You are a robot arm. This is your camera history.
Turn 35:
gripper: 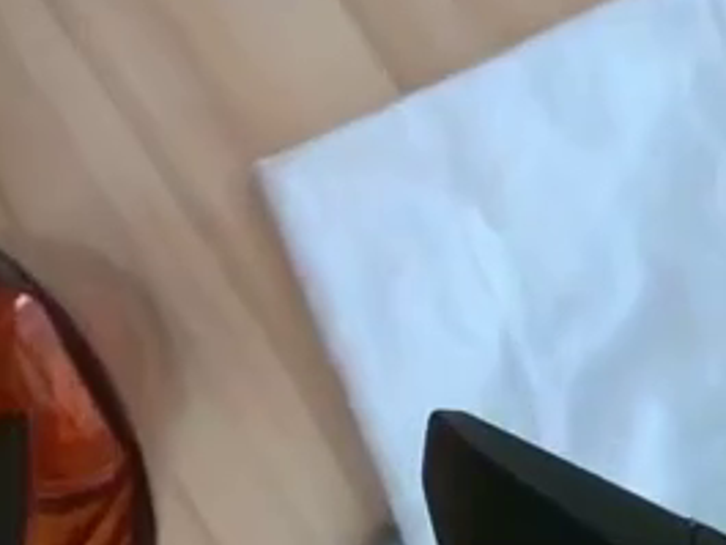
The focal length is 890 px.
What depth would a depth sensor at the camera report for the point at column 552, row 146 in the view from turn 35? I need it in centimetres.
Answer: 21.3
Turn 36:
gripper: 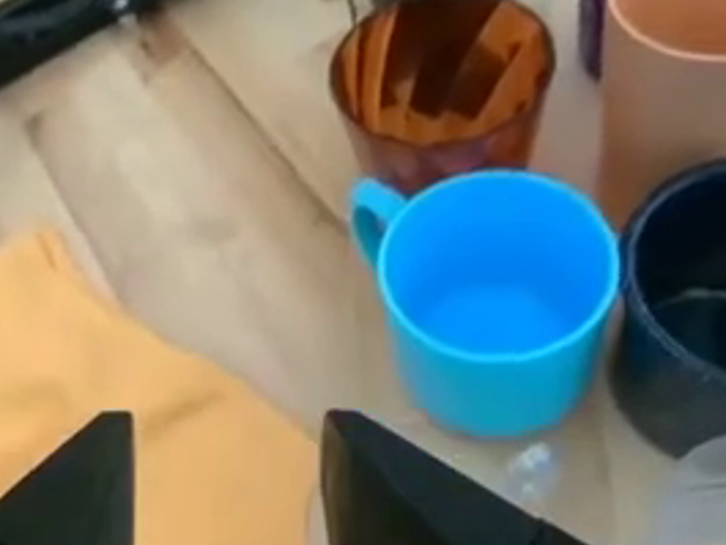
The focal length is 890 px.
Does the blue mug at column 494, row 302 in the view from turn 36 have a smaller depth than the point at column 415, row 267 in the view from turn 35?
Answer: no
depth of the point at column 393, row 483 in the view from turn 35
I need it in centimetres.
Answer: 21.5
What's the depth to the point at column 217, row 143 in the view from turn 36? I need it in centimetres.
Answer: 59.0
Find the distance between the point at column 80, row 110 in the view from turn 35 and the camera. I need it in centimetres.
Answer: 21.2
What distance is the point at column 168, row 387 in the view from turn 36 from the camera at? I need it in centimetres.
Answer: 47.9
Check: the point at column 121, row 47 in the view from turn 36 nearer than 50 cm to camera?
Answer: no
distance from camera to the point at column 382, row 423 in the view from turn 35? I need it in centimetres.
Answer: 21.4
